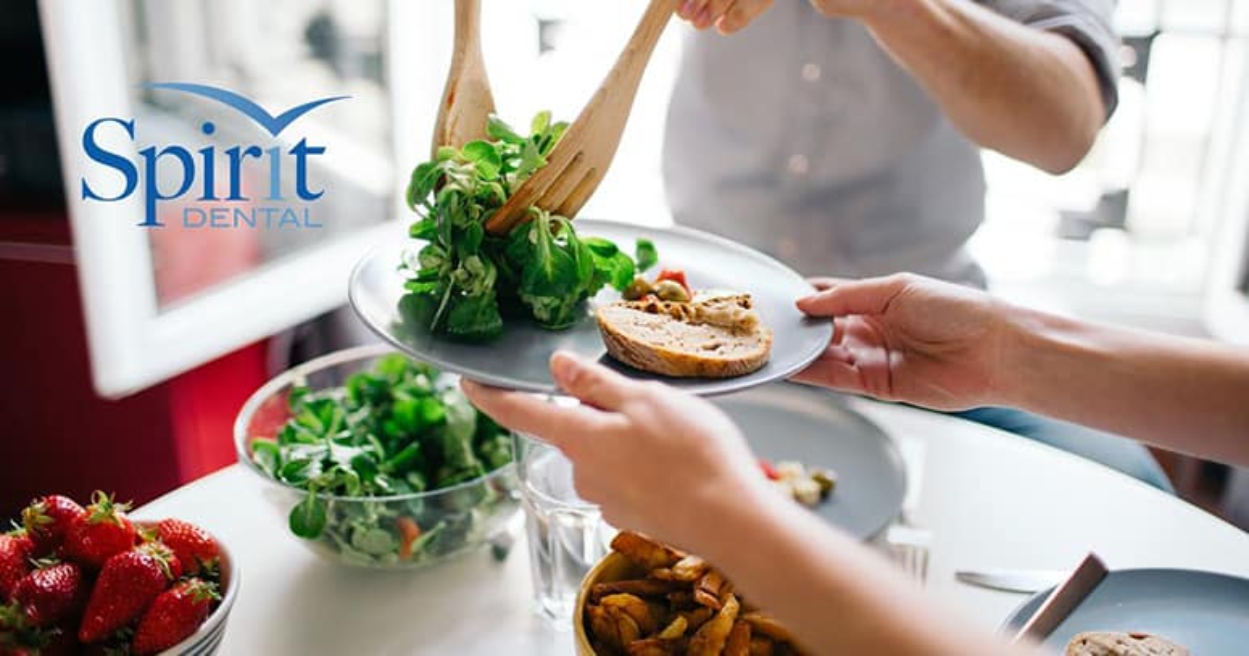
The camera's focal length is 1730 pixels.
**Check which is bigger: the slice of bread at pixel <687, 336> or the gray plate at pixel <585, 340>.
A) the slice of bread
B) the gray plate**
B

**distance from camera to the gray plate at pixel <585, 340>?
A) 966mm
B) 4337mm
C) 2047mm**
A

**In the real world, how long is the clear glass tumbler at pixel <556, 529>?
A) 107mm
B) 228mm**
A

